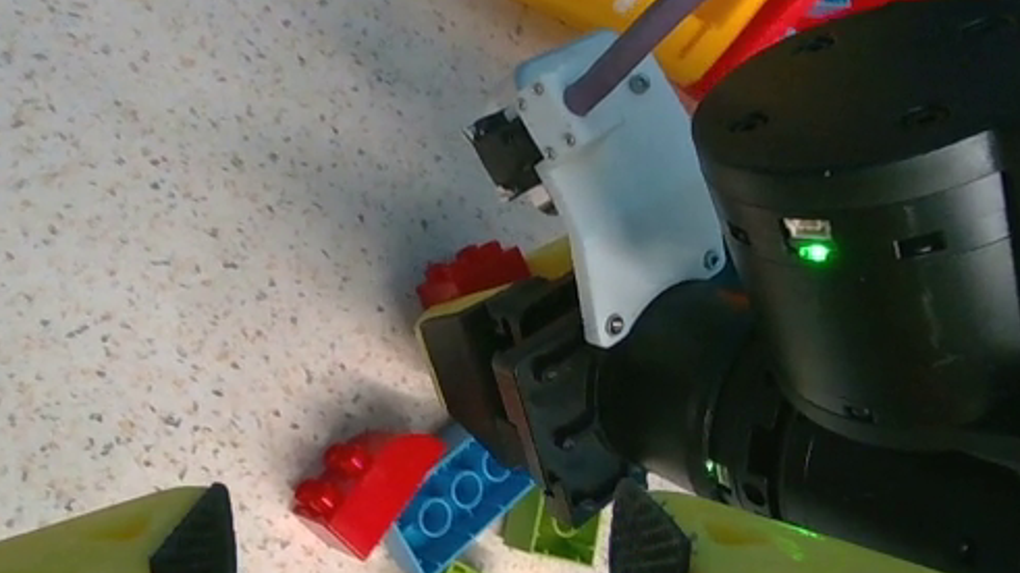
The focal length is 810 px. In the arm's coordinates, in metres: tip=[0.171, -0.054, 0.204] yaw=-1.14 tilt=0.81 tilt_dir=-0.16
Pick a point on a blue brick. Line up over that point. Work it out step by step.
Blue brick: pixel (470, 488)
Going straight down, the gripper lands at: (123, 426)
Offset right in the image ~ 0.122 m
Offset up in the image ~ -0.025 m
Image right, in the arm's axes = (cos(yaw), sin(yaw)) = (cos(-1.14), sin(-1.14)) = (0.418, -0.909)
Image up, in the arm's axes = (-sin(yaw), cos(yaw)) = (0.909, 0.418)
Move = offset right * image right + offset up * image up = 0.122 * (0.418, -0.909) + (-0.025) * (0.909, 0.418) = (0.028, -0.121) m
Target = tip + move = (0.171, -0.054) + (0.028, -0.121) = (0.199, -0.175) m
Length of the move = sqrt(0.028**2 + (-0.121)**2) = 0.124 m
Lined up already (within 0.02 m)? 0.124 >= 0.02, so no
